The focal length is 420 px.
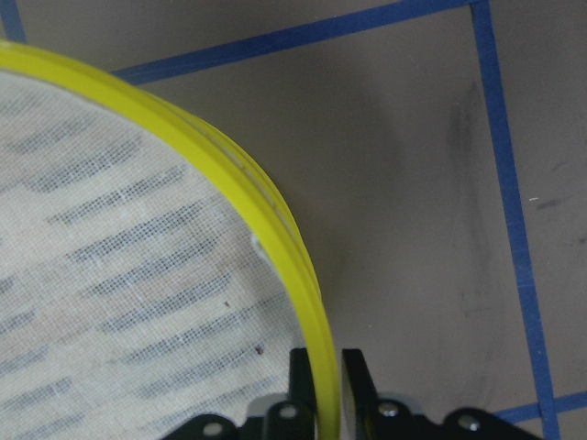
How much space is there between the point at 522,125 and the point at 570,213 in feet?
0.186

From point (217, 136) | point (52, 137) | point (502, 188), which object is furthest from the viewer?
point (502, 188)

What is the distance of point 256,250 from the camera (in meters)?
0.153

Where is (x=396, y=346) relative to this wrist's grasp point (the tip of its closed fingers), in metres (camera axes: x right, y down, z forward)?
(0.045, 0.014, 0.083)

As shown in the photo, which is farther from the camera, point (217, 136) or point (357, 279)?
point (357, 279)

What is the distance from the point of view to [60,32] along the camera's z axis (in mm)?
221

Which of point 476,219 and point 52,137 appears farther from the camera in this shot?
point 476,219

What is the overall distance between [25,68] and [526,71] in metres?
0.227

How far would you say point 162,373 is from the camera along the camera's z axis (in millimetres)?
163

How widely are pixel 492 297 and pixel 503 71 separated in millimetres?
124

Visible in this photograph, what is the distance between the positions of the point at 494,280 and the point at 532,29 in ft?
0.447

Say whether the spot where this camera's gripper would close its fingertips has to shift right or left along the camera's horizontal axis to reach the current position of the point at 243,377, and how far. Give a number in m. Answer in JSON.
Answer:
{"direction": "left", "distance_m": 0.032}

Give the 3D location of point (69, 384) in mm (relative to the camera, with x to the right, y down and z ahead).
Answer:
(-89, 65, 162)

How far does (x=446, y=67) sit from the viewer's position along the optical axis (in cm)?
22.4

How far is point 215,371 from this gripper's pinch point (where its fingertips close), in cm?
4.3

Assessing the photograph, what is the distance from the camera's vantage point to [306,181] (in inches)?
9.09

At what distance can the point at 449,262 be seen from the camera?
237mm

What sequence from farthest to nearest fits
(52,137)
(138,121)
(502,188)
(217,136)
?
(502,188)
(217,136)
(52,137)
(138,121)

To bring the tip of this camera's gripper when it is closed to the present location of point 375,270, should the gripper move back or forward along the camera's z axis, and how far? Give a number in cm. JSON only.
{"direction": "forward", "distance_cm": 7.8}

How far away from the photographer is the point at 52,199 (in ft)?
0.506

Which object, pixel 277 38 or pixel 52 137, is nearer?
pixel 52 137

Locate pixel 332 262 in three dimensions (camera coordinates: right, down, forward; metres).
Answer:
(0.019, 0.025, 0.236)

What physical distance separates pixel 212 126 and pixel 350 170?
7.7cm

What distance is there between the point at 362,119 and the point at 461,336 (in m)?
0.135

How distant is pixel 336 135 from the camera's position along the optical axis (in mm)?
228

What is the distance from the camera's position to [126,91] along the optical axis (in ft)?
0.360

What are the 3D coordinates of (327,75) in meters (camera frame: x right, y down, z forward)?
(0.015, -0.075, 0.224)
